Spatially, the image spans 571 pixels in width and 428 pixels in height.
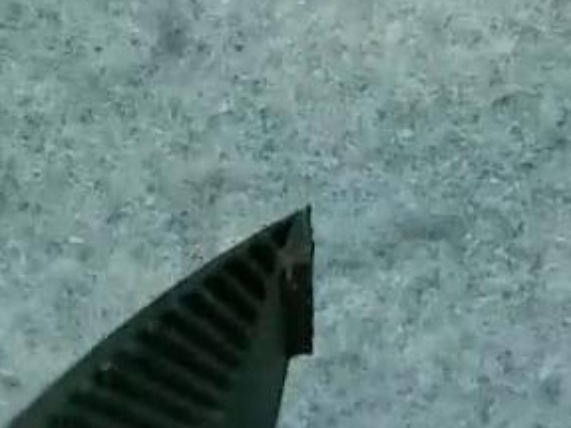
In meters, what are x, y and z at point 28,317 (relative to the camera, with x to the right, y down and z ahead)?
(-0.051, 0.020, 0.188)

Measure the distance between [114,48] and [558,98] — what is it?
87 mm

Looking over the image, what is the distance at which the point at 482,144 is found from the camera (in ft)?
0.548

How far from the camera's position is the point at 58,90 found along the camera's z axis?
183 millimetres

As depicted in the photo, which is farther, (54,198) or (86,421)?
(54,198)

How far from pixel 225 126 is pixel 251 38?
0.018m

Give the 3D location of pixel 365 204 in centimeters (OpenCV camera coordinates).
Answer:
(1.5, -0.2, 17.2)

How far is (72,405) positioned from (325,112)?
0.295 ft

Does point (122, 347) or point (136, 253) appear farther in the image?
point (136, 253)

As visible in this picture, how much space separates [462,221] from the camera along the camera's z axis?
16.9cm

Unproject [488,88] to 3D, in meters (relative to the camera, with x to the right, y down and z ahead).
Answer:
(0.038, -0.023, 0.166)

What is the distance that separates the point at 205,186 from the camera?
178mm

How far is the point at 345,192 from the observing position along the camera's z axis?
0.567ft

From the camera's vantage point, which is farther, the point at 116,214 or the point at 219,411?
the point at 116,214

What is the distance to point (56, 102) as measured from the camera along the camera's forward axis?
184 mm

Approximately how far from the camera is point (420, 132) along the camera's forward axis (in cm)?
16.9

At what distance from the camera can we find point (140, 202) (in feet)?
0.593

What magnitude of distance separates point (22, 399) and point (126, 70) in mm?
69

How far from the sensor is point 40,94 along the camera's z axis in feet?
0.604

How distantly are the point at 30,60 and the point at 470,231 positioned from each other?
0.308 feet
